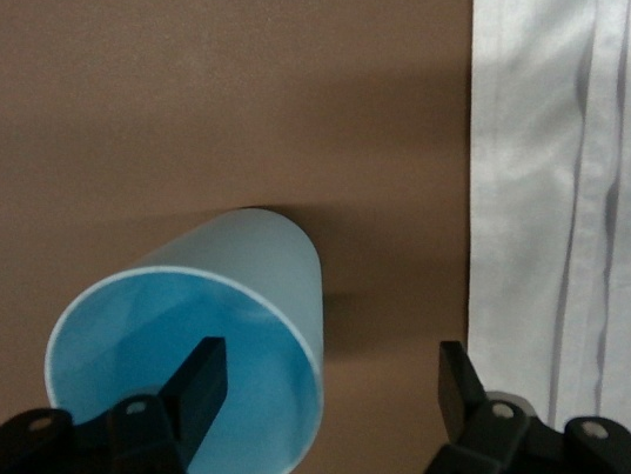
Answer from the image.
Q: Please say if the blue cup is on the left or right of the tool.
A: left
Q: Say how the jaws should travel, in their own frame, to arrive at the cloth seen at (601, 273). Round it.
A: right by 4 inches, then up by 1 inch, then forward by 1 inch
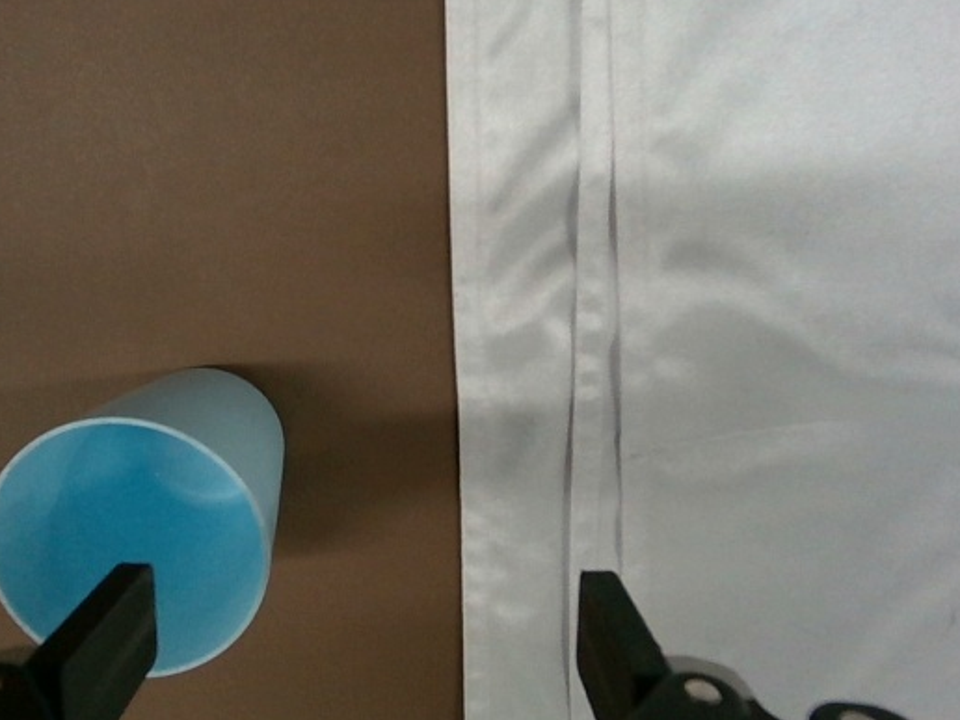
Q: Please say if the satin-like cloth seen at (728, 84) is on the left or right of the tool.
A: right
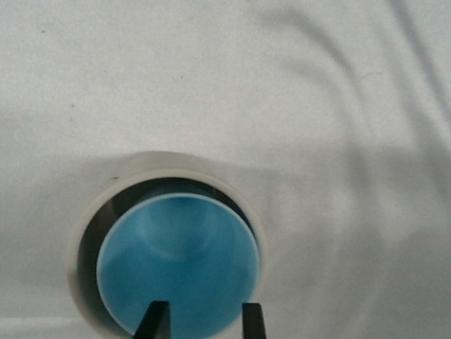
Q: Please say if the blue cup is on the left or right of the tool.
A: left
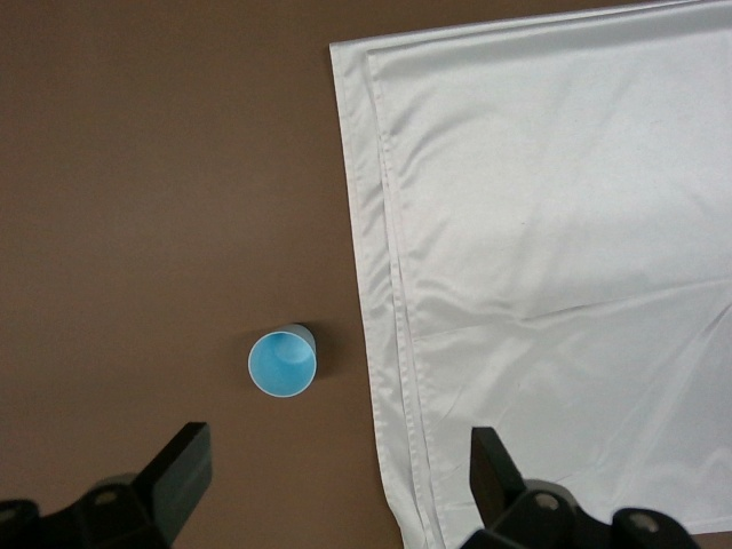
Q: Please say if the blue cup is on the left or right of the tool.
A: left
